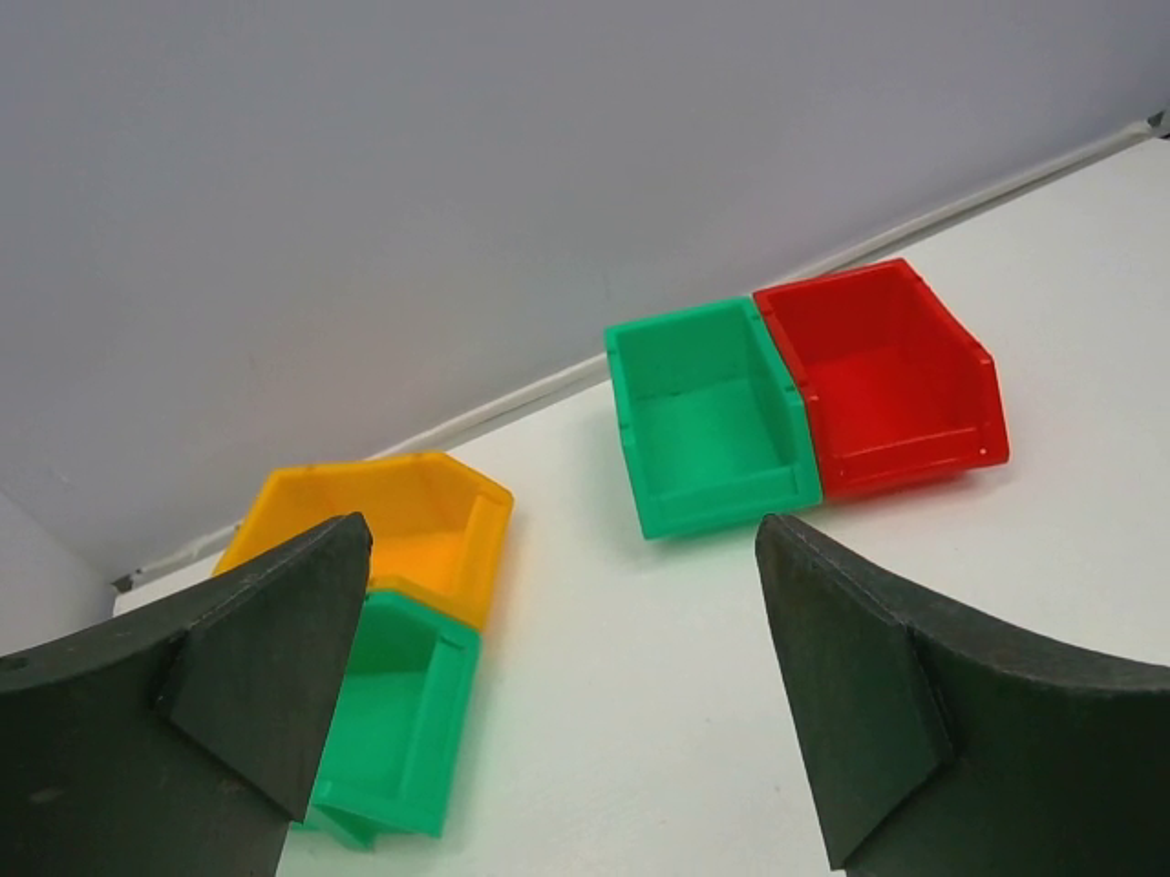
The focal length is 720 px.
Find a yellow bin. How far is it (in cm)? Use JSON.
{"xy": [436, 516], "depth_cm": 54.3}
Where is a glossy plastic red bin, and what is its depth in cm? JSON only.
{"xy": [896, 382], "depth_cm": 55.7}
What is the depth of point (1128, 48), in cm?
72.0
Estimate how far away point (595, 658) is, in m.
0.449
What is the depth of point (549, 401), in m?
0.676
